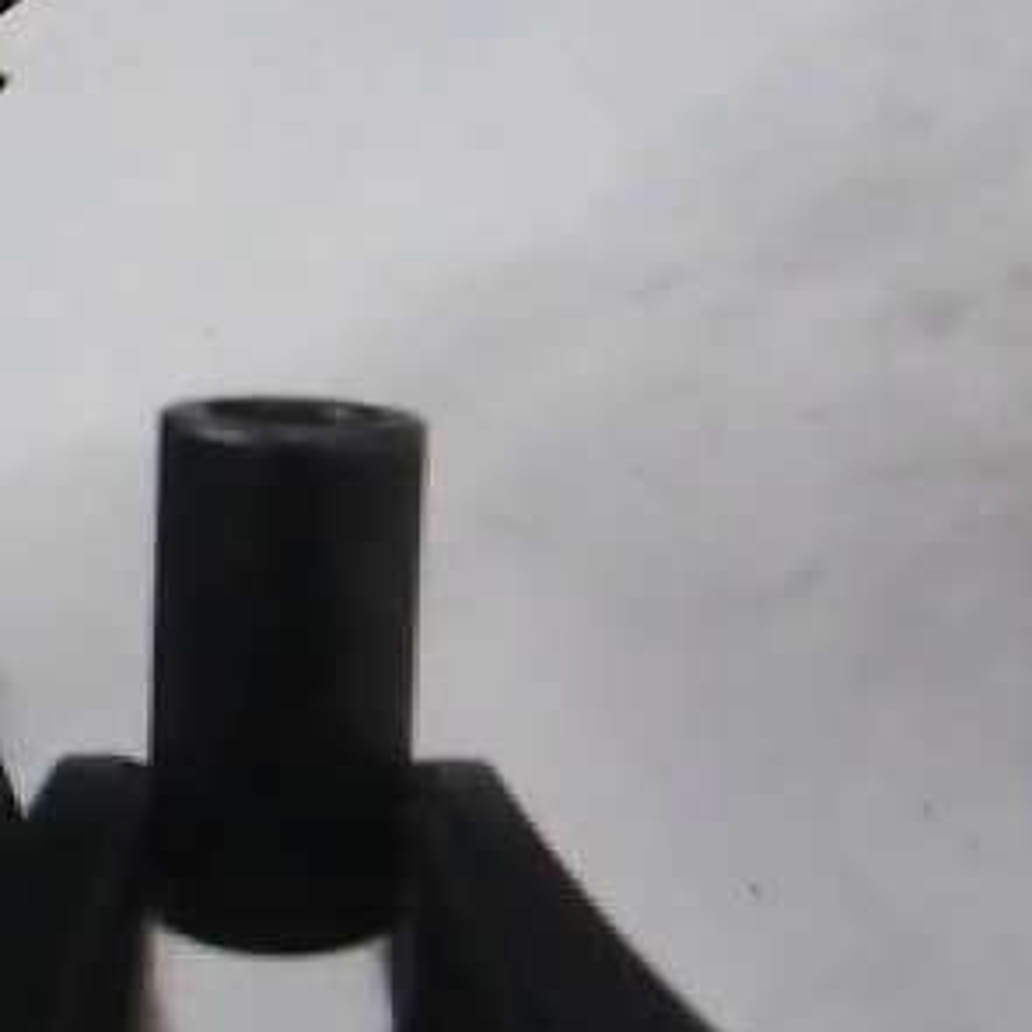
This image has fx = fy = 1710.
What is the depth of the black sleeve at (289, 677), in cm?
11.1
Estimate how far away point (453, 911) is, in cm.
9.6
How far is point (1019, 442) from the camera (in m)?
0.351
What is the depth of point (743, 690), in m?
0.344
